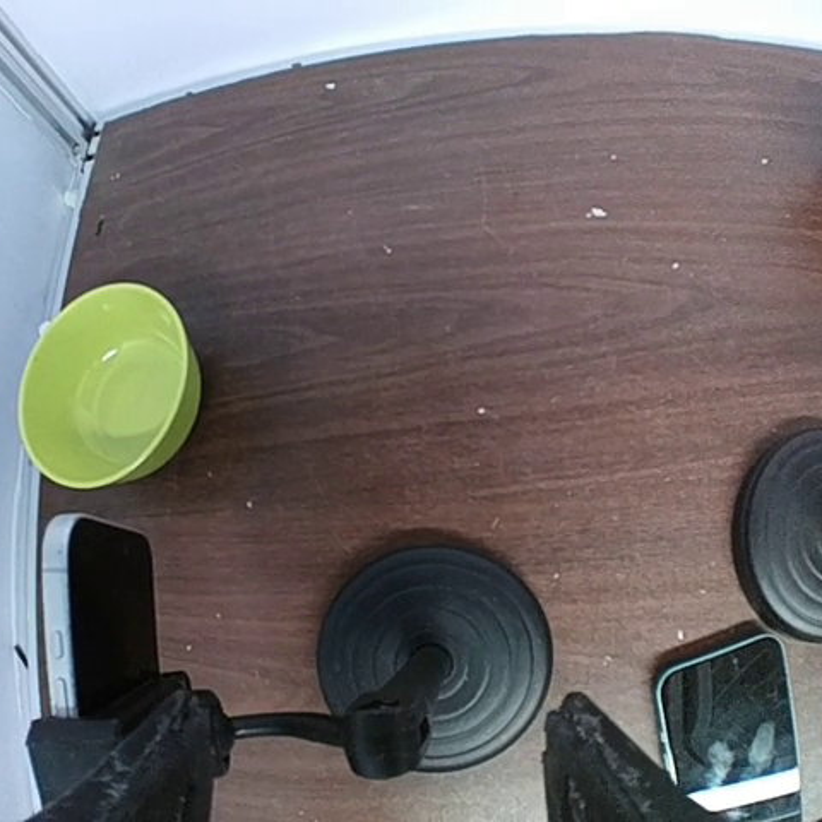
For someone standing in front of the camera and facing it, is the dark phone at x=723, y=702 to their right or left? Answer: Left
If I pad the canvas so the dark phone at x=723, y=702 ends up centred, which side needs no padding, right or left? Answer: Left
